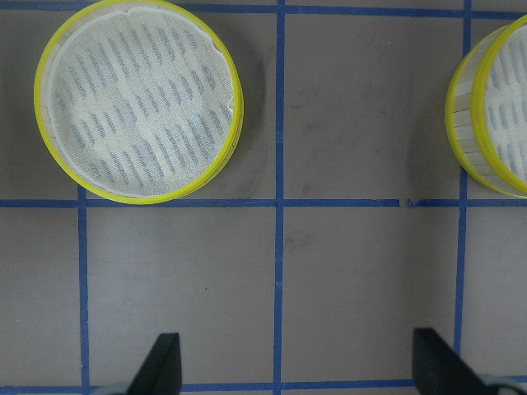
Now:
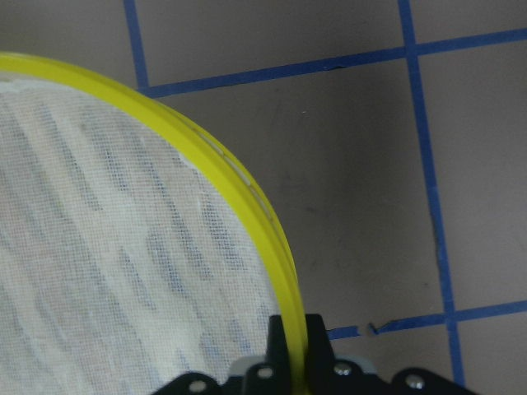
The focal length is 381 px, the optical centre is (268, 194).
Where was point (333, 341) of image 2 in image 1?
[381, 207]
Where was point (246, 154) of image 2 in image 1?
[345, 65]
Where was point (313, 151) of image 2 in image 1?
[391, 71]
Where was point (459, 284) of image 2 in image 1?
[472, 180]
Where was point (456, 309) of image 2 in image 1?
[467, 197]
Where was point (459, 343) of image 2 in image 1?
[465, 222]
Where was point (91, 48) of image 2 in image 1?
out of view
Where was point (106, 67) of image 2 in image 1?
out of view
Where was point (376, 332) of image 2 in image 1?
[412, 206]
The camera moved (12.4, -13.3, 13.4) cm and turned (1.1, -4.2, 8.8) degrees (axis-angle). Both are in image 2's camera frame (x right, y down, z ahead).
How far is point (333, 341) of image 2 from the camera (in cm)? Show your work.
Same point in image 1: (381, 207)
Lens distortion: small
With the camera's turn undone = (381, 207) rotated by (-1.1, 4.2, -8.8) degrees = (413, 195)
Shift in y = 195 - 341 = -146 px
Pixels from centre = 195 - 194 = 1 px
Depth = (focal length * move down - pixels from centre * move ahead) / shift = (381 * (-13.3) - 1 * 13.4) / (-146) = (-5067.3 - 13.4) / (-146) = -5080.7 / (-146) = 34.8 cm
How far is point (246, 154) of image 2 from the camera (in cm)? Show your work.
Same point in image 1: (345, 65)
Lens distortion: small
With the camera's turn undone = (345, 65) rotated by (-1.1, 4.2, -8.8) degrees = (353, 59)
Shift in x = 353 - 246 = 107 px
Pixels from centre = 353 - 268 = 85 px
Depth = (focal length * move right - pixels from centre * move ahead) / shift = (381 * 12.4 - 85 * 13.4) / 107 = (4724.4 - 1139) / 107 = 3585.4 / 107 = 33.5 cm
